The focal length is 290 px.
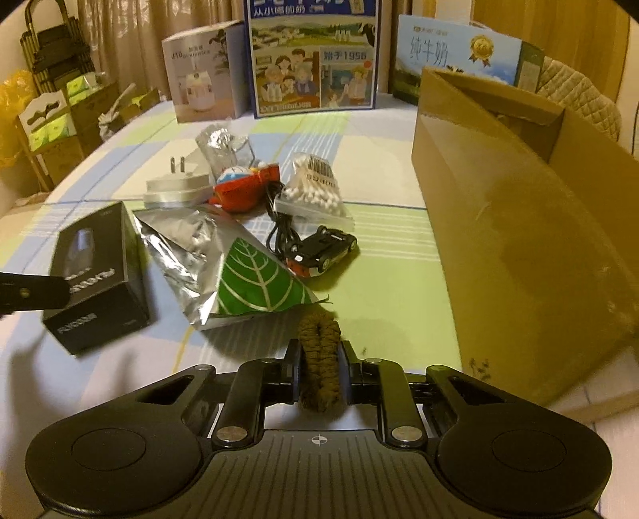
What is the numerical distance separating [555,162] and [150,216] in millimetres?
494

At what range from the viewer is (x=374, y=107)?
19.55 inches

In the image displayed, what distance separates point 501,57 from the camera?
31.8 cm

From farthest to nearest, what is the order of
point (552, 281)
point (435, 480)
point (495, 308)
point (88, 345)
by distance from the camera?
1. point (88, 345)
2. point (495, 308)
3. point (552, 281)
4. point (435, 480)

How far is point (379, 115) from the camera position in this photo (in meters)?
0.478

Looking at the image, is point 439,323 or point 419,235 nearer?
point 439,323

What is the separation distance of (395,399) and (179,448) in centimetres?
5.4

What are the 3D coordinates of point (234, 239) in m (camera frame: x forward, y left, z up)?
(0.198, 0.057, 0.025)

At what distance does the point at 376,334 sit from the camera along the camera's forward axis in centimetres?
19.6

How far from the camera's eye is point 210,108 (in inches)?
18.34

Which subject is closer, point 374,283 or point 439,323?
point 439,323

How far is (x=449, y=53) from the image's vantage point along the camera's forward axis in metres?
0.394

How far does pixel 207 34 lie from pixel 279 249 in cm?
42.9

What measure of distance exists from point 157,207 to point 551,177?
0.309m

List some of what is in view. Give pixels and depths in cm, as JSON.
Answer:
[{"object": "tall cardboard box", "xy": [518, 223], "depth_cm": 11.0}]

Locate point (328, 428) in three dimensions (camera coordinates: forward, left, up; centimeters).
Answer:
(15.3, -0.6, -8.5)

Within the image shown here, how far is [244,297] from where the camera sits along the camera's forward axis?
17.0 cm

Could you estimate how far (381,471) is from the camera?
0.153ft
